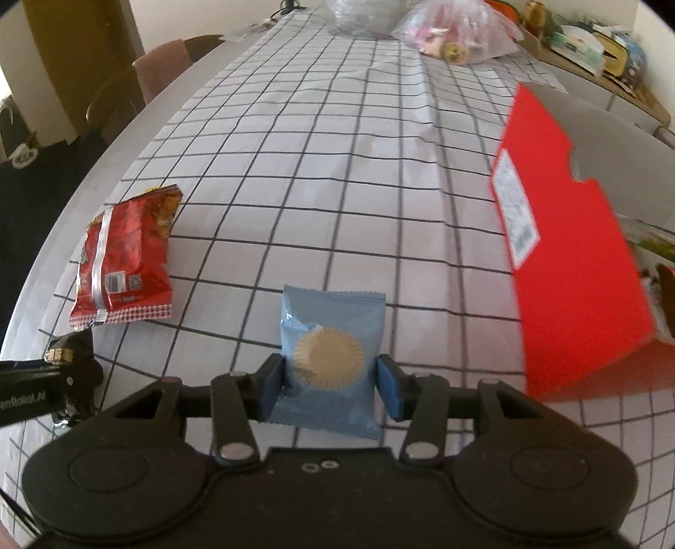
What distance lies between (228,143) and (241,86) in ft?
0.545

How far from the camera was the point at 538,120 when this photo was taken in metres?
0.153

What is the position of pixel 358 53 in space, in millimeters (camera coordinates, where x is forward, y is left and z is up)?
(446, -48, 417)

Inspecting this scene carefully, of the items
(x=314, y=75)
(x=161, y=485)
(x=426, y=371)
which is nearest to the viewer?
(x=161, y=485)

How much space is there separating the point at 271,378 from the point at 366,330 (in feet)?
0.154

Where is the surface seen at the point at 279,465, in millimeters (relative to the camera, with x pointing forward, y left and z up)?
(53, 10, -34)

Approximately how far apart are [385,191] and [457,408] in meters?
0.202

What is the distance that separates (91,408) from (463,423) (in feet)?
0.769

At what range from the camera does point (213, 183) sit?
0.268 metres

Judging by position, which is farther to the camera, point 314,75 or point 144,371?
point 314,75

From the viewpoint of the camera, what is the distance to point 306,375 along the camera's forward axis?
131 millimetres

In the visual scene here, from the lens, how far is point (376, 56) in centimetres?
43.6

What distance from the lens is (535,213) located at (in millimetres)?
170

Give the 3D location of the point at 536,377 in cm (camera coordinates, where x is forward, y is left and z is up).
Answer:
(15.3, -12.2, -5.4)

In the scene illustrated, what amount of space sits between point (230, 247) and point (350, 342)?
13.6 cm

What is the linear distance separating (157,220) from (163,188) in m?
0.024

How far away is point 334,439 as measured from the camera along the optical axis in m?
0.150

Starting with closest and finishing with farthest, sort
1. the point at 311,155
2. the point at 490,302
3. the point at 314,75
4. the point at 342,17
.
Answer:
the point at 490,302
the point at 311,155
the point at 314,75
the point at 342,17

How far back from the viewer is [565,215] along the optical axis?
0.442 ft

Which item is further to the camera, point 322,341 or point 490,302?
point 490,302

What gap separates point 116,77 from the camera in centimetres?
48.1

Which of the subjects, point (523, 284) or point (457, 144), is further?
point (457, 144)

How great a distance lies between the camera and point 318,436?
15.4cm
